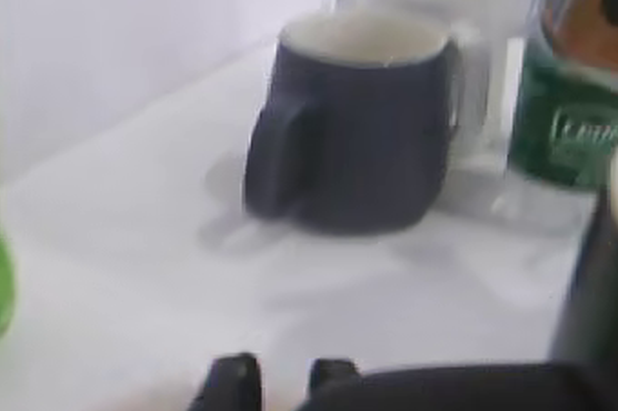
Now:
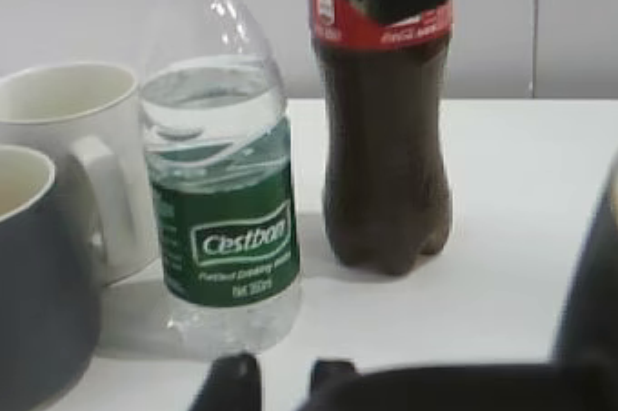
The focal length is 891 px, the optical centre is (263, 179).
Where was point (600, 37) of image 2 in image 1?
out of view
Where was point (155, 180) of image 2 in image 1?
[533, 61]
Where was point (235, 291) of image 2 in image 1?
[579, 178]
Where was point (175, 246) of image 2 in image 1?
[536, 125]
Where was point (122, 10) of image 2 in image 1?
out of view
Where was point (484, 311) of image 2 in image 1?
out of view
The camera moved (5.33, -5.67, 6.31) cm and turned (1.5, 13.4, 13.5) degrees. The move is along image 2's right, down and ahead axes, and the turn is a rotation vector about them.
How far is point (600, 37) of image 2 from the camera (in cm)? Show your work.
In image 1: out of view, so can't triangulate
Depth by eye ≈ 60.6 cm
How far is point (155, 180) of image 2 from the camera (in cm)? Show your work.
In image 1: (533, 61)
Lens distortion: small
Without the rotation = (533, 61) rotated by (-1.5, -13.4, -13.5) degrees = (288, 55)
Parallax in x = 288 - 155 = 133 px
Pixels from centre = 288 - 263 = 25 px
Depth = (focal length * move right - pixels from centre * move ahead) / parallax = (891 * 5.33 - 25 * 6.31) / 133 = (4749.03 - 157.75) / 133 = 4591.28 / 133 = 34.5 cm
